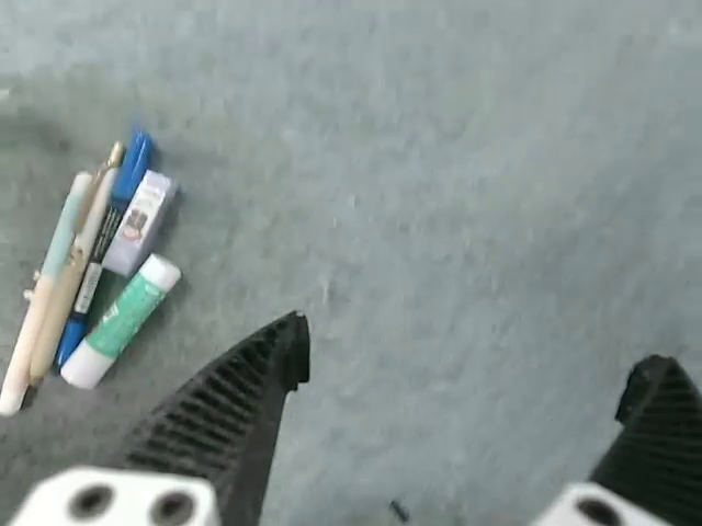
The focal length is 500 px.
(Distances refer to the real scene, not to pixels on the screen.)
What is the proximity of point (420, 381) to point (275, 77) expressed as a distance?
0.20m

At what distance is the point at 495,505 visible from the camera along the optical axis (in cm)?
29.0

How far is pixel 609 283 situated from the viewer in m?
0.31

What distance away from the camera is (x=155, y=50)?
306 mm

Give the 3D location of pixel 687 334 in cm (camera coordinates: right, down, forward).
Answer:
(20.9, 4.8, 30.5)

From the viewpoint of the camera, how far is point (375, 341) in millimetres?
295

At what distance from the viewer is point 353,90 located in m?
0.31

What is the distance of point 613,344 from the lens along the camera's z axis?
0.992 feet

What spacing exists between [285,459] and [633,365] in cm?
21.5

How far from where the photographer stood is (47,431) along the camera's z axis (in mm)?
280

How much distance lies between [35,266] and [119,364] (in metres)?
0.07

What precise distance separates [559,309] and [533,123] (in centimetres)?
11.7

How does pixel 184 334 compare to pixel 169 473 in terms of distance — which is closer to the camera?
pixel 169 473

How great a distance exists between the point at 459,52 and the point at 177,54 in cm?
17.6

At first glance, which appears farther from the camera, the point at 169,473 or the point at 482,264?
the point at 482,264

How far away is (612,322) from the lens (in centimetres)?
30.4

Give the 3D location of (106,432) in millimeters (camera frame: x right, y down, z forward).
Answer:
(-135, 99, 282)

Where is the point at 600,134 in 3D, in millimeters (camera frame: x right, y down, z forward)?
(162, -78, 316)

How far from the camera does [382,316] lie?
0.30 meters

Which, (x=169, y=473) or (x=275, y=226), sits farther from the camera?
(x=275, y=226)

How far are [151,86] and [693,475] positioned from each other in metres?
0.32
